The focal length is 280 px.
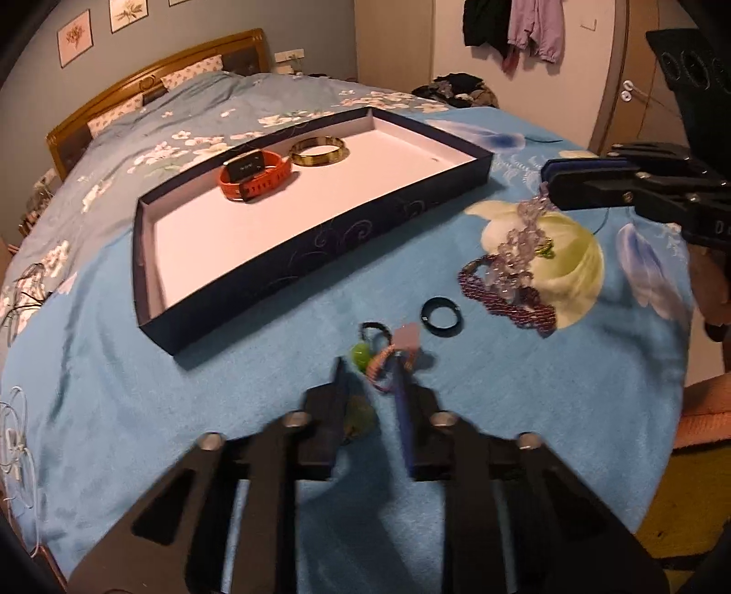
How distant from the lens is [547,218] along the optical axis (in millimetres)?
205

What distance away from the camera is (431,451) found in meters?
0.066

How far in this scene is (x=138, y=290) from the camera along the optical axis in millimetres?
127

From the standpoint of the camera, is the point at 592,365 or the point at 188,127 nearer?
the point at 592,365

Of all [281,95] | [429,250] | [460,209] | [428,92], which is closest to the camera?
[429,250]

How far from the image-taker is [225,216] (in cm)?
21.1

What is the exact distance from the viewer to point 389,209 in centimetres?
17.8

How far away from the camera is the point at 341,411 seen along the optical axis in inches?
3.23

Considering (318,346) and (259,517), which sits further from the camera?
(318,346)

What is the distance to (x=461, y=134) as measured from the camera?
321 mm

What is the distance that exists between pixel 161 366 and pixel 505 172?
0.343 m

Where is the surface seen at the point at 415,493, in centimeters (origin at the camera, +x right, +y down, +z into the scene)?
(2.0, 8.2, 9.5)

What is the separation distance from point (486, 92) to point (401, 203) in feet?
5.557

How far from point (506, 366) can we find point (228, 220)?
22.6cm

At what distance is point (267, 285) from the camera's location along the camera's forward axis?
0.502 ft

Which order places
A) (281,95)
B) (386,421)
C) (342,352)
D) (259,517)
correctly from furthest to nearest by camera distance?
(281,95)
(342,352)
(386,421)
(259,517)

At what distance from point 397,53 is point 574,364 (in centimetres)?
239.3

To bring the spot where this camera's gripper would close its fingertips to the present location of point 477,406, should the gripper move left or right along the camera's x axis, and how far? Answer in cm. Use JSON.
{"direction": "right", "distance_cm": 5.1}

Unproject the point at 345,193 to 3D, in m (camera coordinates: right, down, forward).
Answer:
(-0.019, -0.084, 0.223)

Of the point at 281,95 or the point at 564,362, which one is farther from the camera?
the point at 281,95

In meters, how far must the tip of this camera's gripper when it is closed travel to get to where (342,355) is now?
0.015

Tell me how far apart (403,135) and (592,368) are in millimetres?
301

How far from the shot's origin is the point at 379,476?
10.0 centimetres

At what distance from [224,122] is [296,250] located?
0.890m

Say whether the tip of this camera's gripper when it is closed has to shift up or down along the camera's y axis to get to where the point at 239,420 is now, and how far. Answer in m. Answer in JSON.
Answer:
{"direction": "down", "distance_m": 0.025}

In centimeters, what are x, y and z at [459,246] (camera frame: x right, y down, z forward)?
(6.2, -3.3, 18.3)

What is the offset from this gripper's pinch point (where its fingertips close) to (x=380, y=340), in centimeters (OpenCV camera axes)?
(0.6, -1.2, 1.1)
